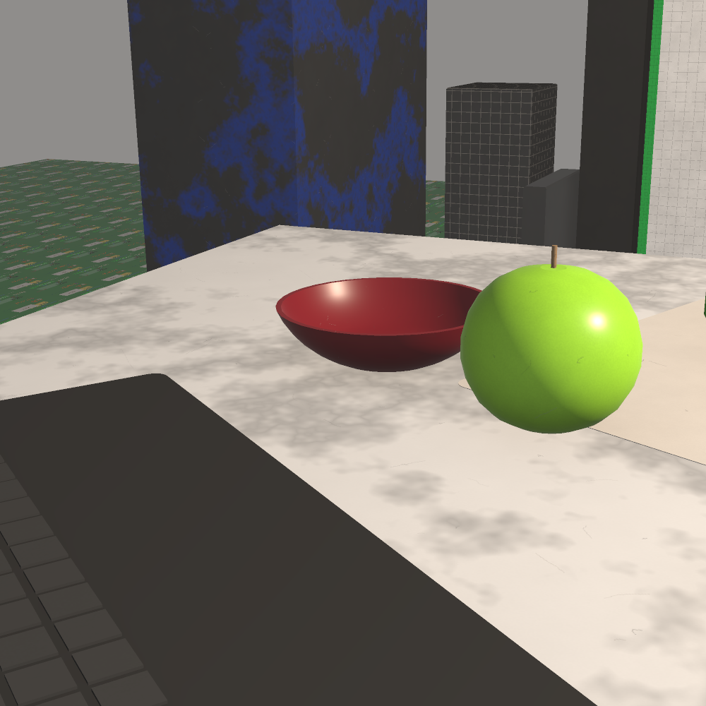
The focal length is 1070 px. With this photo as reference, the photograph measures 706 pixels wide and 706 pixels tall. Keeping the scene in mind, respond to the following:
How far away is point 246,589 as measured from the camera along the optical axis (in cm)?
34.3

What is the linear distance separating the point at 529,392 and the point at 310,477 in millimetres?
101

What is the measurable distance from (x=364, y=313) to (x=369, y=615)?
0.34 meters

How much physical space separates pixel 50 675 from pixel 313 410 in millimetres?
250

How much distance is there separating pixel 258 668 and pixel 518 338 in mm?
210

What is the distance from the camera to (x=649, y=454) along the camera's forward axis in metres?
0.47

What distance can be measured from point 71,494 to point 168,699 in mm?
143

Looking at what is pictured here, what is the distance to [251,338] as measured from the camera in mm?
651

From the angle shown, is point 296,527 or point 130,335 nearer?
point 296,527

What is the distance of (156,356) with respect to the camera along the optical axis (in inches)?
24.36

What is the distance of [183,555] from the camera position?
36.5 centimetres

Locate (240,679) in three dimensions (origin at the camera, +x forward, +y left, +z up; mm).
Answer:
(297, 31, -91)

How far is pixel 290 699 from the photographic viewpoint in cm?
28.8

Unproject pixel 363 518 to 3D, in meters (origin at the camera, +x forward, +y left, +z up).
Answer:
(0.417, -0.004, -0.065)

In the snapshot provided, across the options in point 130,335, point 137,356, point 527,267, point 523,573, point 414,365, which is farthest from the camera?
point 130,335

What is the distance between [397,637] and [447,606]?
0.02 meters

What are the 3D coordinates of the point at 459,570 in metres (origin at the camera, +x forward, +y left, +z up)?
(0.378, -0.038, -0.077)

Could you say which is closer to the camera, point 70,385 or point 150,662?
point 150,662

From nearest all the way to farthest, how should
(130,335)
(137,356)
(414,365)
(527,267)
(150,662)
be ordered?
(150,662)
(527,267)
(414,365)
(137,356)
(130,335)

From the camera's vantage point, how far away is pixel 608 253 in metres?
0.86

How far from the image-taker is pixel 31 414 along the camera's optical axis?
498 millimetres

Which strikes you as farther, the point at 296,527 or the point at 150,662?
the point at 296,527

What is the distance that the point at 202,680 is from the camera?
297 millimetres
